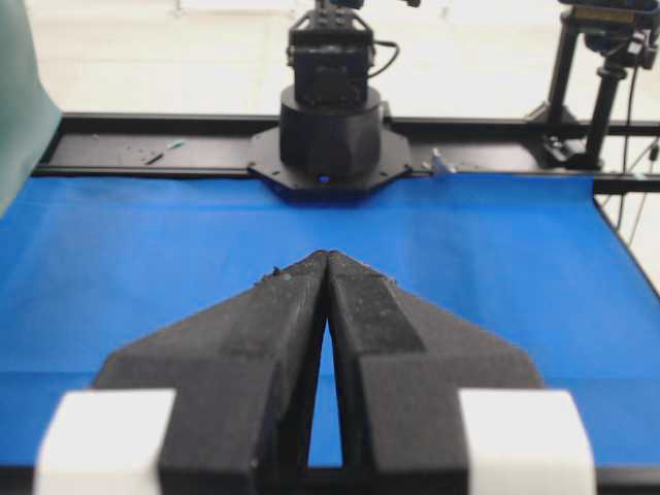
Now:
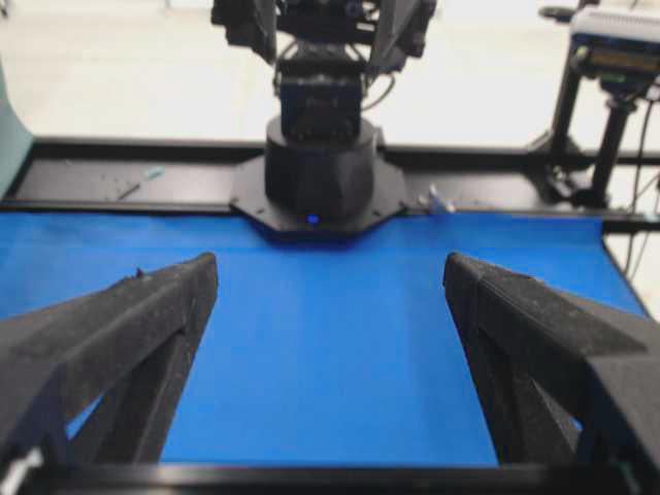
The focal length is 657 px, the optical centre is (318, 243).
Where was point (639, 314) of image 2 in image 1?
[627, 259]
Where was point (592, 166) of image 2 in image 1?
[586, 135]
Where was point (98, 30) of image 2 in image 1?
[111, 31]
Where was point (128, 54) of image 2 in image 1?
[141, 53]
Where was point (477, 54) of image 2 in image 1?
[483, 49]
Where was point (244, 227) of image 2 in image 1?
[261, 187]
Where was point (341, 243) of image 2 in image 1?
[351, 201]
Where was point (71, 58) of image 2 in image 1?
[86, 57]
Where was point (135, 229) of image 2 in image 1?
[161, 190]
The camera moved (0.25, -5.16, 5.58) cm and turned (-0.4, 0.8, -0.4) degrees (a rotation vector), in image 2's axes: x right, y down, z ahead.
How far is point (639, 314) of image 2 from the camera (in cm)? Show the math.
In image 1: (627, 259)
Lens distortion: small
Corrected for the turn = (627, 259) rotated by (0.4, -0.8, 0.4) degrees = (616, 256)
Disparity in y = 256 − 314 = -58 px
Pixels from centre = 256 − 243 = 13 px
Depth = (focal length × move down − pixels from centre × move ahead) / disparity = (657 × (-5.16) − 13 × 5.58) / (-58) = (-3390.12 − 72.54) / (-58) = -3462.66 / (-58) = 59.7 cm
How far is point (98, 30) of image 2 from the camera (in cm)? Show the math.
In image 1: (111, 31)
Lens distortion: small
Corrected for the turn = (111, 31) rotated by (0.4, -0.8, 0.4) degrees = (102, 23)
Disparity in y = 23 − 30 = -7 px, too small to triangulate
Depth by eye ≈ 335.5 cm
